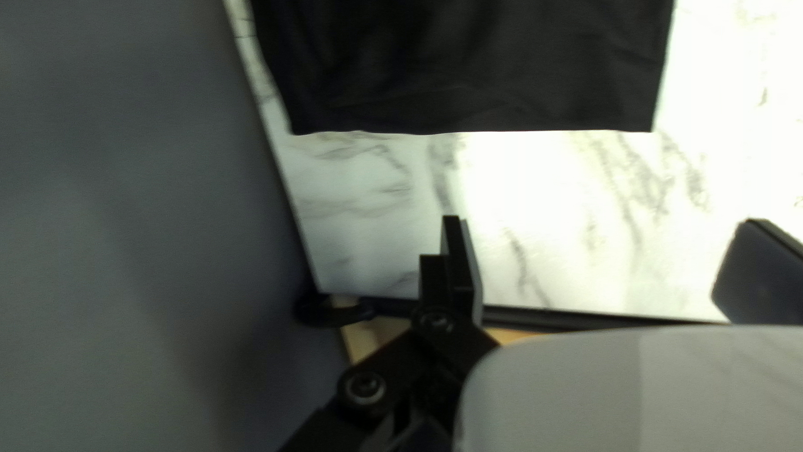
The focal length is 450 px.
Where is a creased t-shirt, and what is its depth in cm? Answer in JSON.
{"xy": [389, 66], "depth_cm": 39.4}
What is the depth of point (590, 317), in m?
0.449
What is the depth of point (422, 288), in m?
0.121
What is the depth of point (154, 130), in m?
0.398
